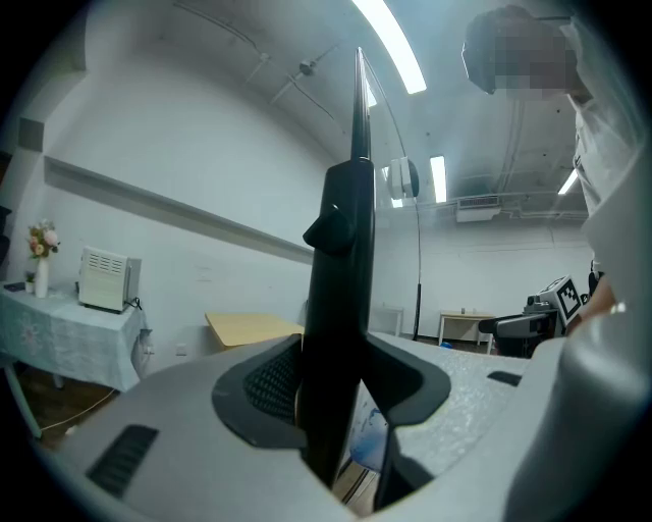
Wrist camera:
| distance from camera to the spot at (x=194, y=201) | 93 cm |
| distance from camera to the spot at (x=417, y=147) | 203 cm |
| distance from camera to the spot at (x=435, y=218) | 365 cm |
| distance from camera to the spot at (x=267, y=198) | 147 cm |
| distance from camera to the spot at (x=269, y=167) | 146 cm |
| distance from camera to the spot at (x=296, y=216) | 178 cm |
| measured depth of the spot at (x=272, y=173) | 149 cm |
